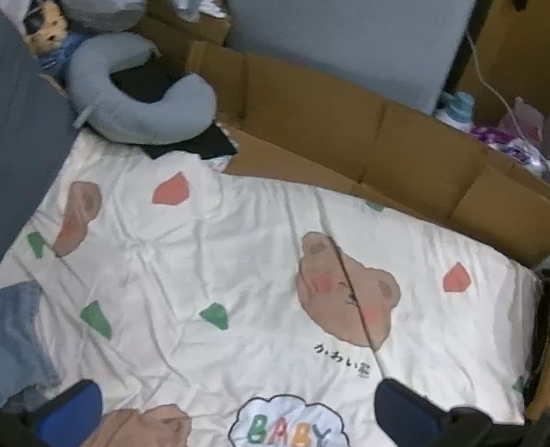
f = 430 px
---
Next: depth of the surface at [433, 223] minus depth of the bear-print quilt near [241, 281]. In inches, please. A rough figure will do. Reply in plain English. With the bear-print quilt near [241, 281] set to zero depth, the surface at [433, 223] sits at 5 in.
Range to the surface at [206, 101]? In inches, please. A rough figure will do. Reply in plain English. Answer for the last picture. The distance from the camera to the surface at [206, 101] comes out to 31 in.
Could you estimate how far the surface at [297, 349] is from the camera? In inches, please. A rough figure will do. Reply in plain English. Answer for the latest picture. The camera sees the surface at [297, 349] at a depth of 24 in.
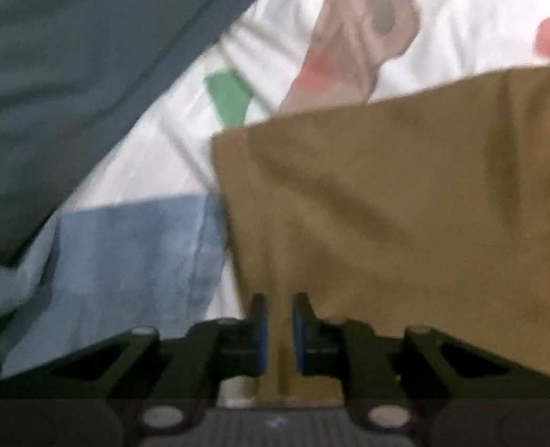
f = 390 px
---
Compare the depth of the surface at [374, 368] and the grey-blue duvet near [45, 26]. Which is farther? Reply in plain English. In terms of distance to the camera, between the surface at [374, 368] and the grey-blue duvet near [45, 26] the larger belongs to the grey-blue duvet near [45, 26].
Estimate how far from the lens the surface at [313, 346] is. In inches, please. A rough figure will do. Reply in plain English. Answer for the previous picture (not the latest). The range from the camera to the surface at [313, 346] is 24 in.
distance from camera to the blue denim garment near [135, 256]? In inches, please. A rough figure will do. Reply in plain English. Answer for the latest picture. As far as I can tell, the blue denim garment near [135, 256] is 8 in from the camera.
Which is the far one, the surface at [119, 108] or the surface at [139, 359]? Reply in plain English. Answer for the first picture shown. From the camera's viewpoint, the farther of the surface at [119, 108] and the surface at [139, 359] is the surface at [119, 108].
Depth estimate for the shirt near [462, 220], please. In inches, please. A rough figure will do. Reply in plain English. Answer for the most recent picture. Along the camera's viewing axis, the shirt near [462, 220] is 7 in out.
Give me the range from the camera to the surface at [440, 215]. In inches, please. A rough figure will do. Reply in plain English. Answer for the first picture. The z-distance from the camera to the surface at [440, 215] is 32 in.
